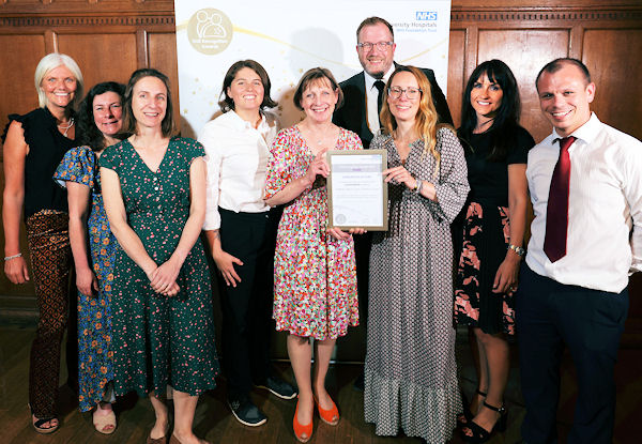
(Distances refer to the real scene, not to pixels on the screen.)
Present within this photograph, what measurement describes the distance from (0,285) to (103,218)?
2.26 meters

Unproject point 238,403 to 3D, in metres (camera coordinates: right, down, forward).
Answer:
(-0.46, 1.00, 2.75)

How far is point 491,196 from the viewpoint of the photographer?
231 cm

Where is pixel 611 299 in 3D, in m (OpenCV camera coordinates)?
(1.12, 0.30, 1.92)

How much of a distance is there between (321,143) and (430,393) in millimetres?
1277

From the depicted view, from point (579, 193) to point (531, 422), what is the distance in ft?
3.49

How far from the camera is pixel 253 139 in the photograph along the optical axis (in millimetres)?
2621

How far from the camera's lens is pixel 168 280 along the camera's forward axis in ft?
7.01

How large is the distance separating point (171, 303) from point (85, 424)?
1.04 m

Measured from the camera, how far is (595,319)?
6.35 feet

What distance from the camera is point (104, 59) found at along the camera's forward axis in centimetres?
347

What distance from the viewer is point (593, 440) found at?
201 cm

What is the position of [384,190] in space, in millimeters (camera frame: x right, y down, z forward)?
(273, -133, 2139)

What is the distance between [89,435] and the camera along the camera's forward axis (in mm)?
2559

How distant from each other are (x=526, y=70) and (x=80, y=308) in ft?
9.96

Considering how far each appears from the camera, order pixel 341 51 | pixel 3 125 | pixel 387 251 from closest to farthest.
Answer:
1. pixel 387 251
2. pixel 341 51
3. pixel 3 125

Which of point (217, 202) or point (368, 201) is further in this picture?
point (217, 202)

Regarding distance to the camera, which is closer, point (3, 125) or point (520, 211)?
point (520, 211)

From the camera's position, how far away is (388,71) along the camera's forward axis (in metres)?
2.92

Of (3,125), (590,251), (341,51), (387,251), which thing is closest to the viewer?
(590,251)

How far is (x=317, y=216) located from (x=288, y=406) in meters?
1.19

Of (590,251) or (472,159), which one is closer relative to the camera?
(590,251)

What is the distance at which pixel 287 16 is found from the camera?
296cm
